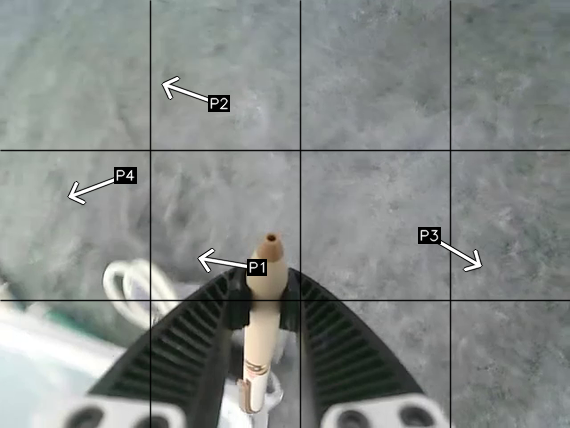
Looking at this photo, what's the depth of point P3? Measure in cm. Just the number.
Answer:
23.4
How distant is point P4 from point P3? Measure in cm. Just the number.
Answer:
26.6
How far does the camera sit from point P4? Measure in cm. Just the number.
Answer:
27.4
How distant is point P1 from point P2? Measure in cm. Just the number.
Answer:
11.3
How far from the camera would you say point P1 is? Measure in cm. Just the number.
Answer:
26.3
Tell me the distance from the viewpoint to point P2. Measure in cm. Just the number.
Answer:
25.4
